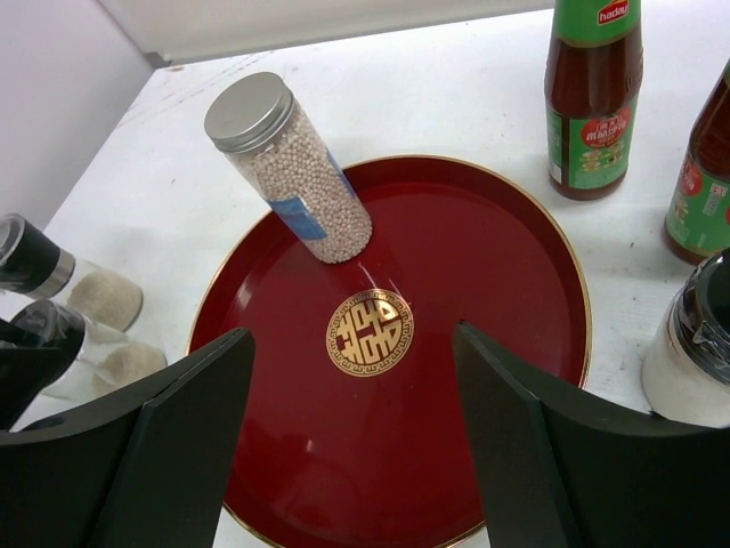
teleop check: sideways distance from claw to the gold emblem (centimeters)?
0.9 cm right.
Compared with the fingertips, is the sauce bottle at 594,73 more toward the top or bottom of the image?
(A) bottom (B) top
(B) top
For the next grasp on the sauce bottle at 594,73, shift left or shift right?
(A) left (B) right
(B) right
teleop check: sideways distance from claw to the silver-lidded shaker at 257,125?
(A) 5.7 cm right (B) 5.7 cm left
(B) 5.7 cm left
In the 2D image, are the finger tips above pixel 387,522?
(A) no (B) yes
(B) yes
